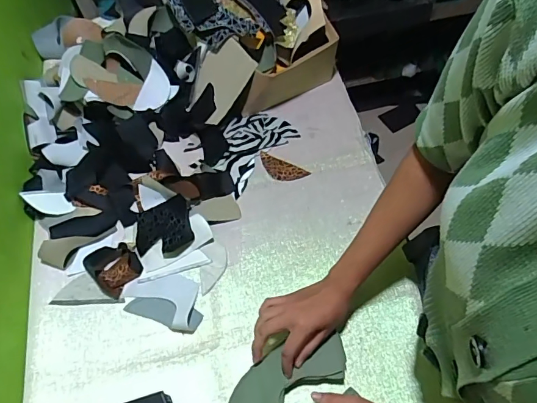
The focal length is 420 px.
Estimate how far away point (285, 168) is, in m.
0.76
